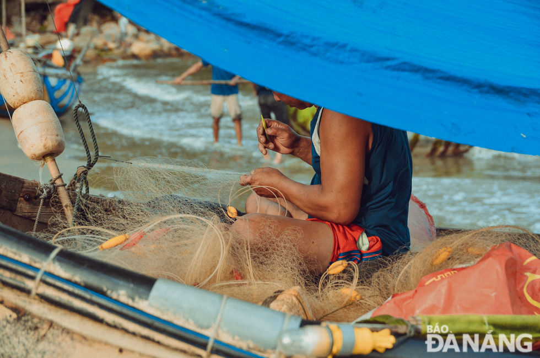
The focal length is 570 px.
Please give distance of the blue sleeveless shirt at (380, 185) from the knotted rope at (90, 161). -> 1.05 metres
If I'm looking through this camera, how far away is the knotted rope at (90, 161)? -> 2.06 metres
Depth to pixel (360, 19), please. -> 1.84 metres
I want to know how far the blue sleeveless shirt at (380, 185) is from the camera. -> 2.00 metres
